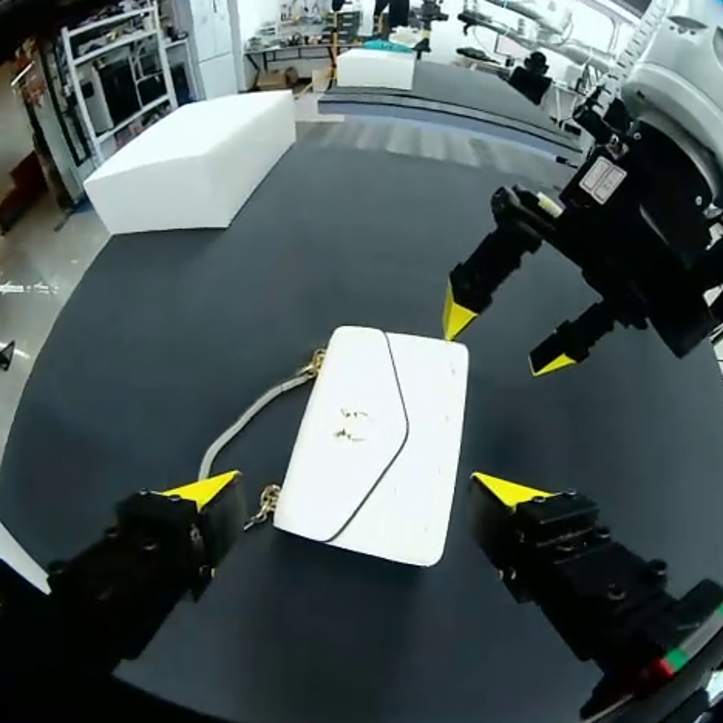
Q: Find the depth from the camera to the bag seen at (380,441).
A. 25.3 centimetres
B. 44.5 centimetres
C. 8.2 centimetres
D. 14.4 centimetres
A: A
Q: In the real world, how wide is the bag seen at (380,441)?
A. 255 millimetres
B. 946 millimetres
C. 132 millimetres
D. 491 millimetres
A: C
